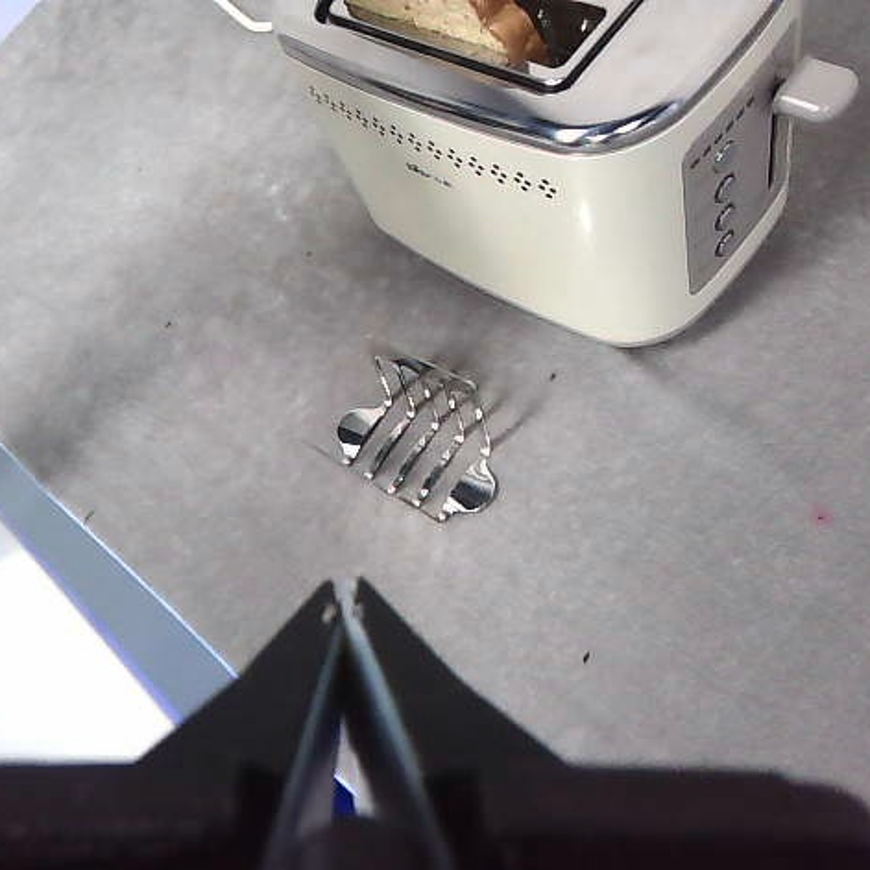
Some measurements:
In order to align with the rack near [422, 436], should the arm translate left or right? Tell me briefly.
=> From what I can see, right.
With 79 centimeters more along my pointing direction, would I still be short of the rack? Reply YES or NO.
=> NO
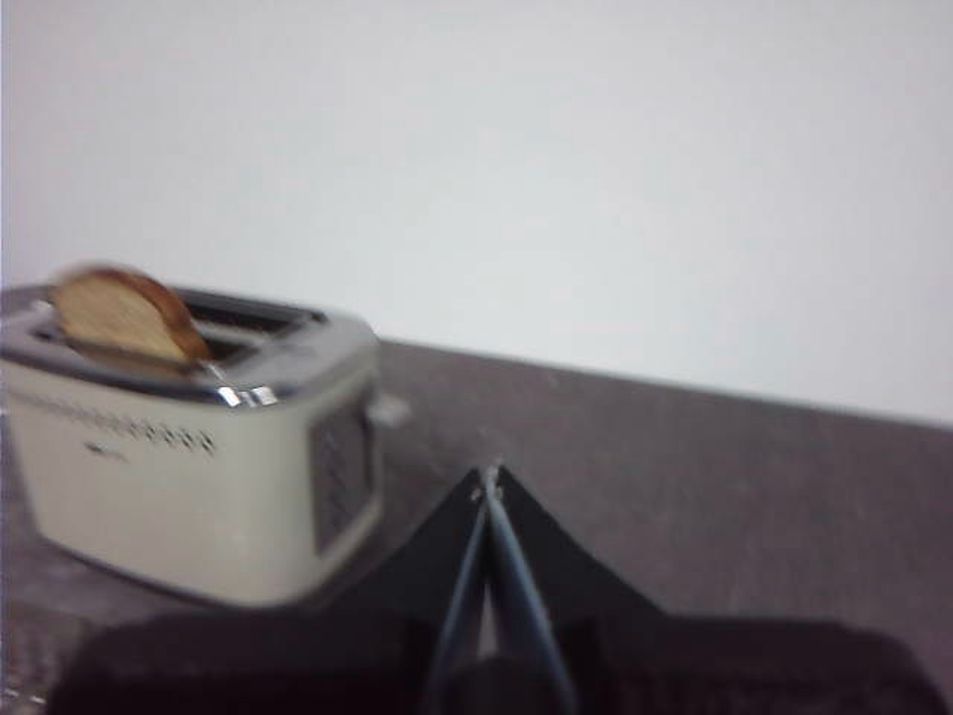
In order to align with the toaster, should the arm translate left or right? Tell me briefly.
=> From what I can see, left.
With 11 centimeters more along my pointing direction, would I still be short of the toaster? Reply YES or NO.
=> YES
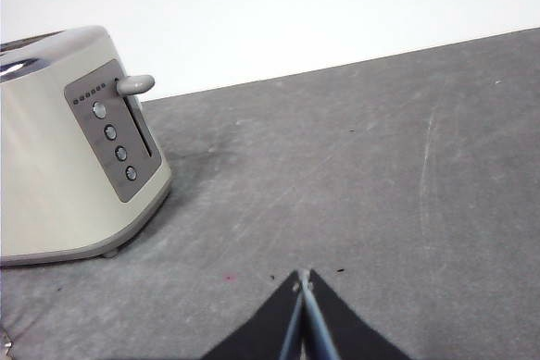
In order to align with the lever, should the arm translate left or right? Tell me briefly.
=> From what I can see, left.
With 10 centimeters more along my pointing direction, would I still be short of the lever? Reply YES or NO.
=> YES
